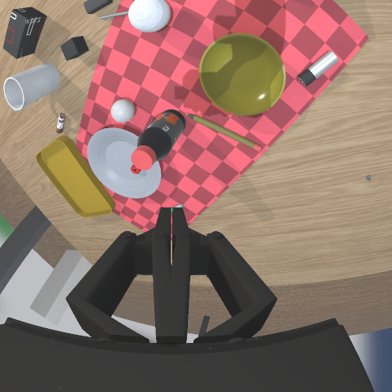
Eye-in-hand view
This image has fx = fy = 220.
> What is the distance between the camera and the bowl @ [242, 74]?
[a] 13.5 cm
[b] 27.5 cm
b
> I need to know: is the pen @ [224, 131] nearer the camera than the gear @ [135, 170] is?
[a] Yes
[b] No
a
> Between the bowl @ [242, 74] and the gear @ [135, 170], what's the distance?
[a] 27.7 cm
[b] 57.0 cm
a
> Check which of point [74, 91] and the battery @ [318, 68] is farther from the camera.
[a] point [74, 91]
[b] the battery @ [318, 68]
a
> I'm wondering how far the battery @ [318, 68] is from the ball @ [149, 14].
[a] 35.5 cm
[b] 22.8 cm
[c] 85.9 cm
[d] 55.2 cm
b
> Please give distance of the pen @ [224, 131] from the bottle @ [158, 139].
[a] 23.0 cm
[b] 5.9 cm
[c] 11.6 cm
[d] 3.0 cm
c
